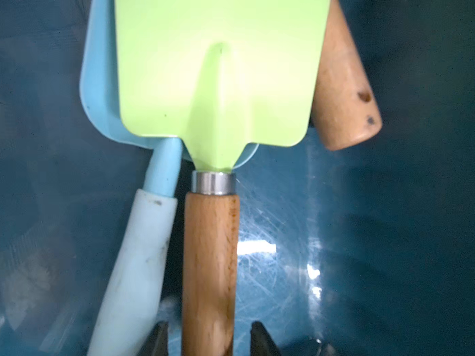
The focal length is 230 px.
on the wrist cam picture how far up or down is the wooden handle near (210, 212) from where the fingers aim
Answer:
A correction of 4.1 centimetres up.
How far away along the pointing direction is the wooden handle near (210, 212) from the gripper fingertips?
Answer:
Approx. 1.0 centimetres.
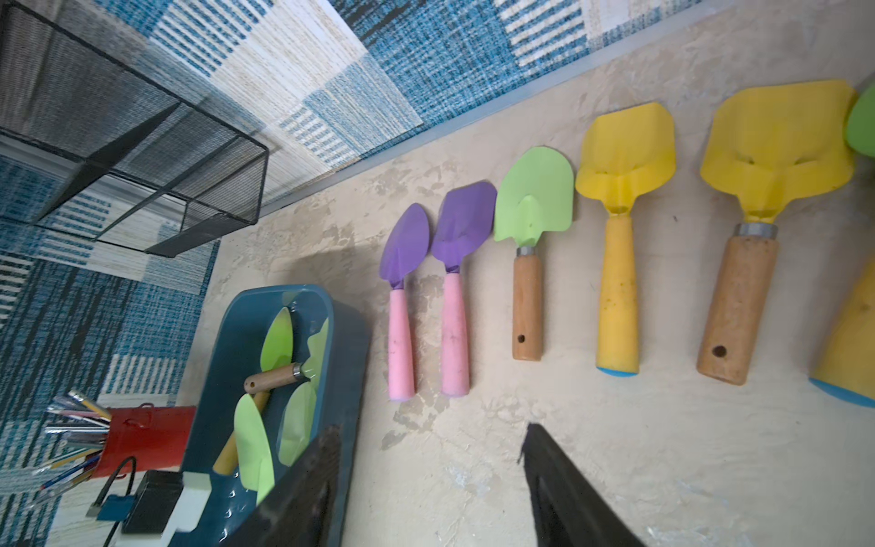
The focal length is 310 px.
on the wrist cam picture how far up or down is the shovel near (536, 192) from where the fingers aim
Answer:
A correction of 2.3 centimetres up.
How far away along the pointing direction is the shovel near (536, 192) from the gripper fingertips?
Answer:
Approx. 21.7 centimetres.
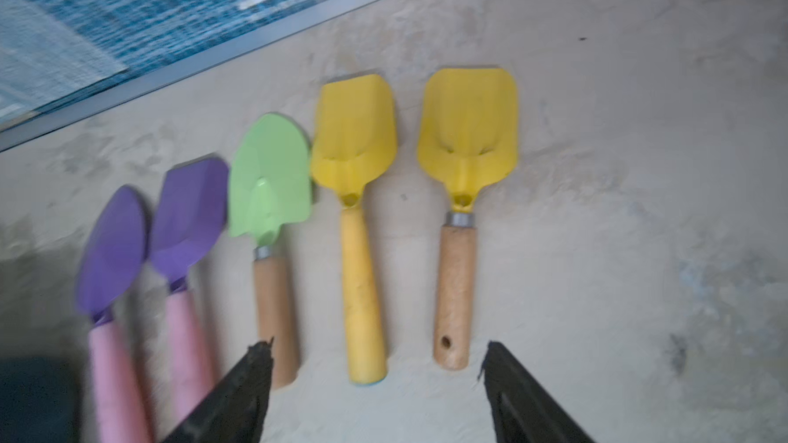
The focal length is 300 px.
on the wrist cam picture how far up or down is the yellow scoop near (355, 144) from where the fingers aim
Answer:
A correction of 2.7 centimetres up.
How far away along the pointing direction is the light green shovel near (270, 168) from the gripper fingertips?
Answer:
Approx. 15.2 centimetres.
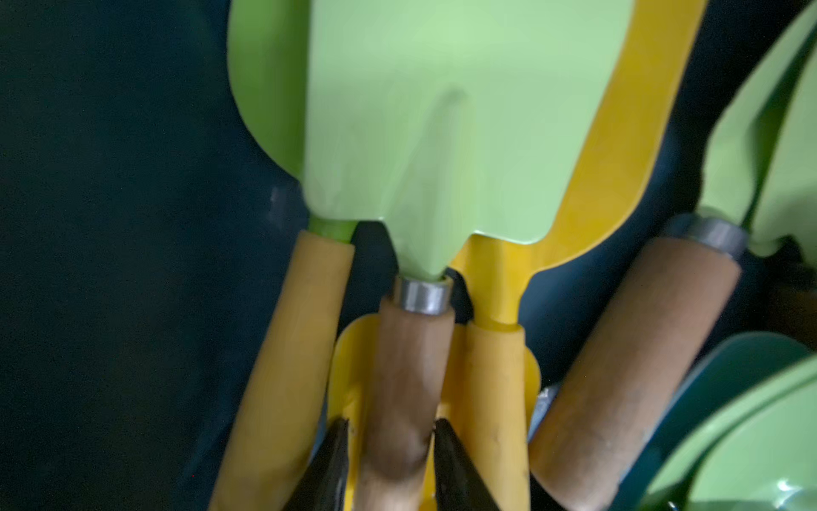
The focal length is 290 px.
on the wrist cam picture how far up or down is the wooden handle near (656, 322) from where the fingers aim
Answer:
A correction of 3.2 centimetres up.
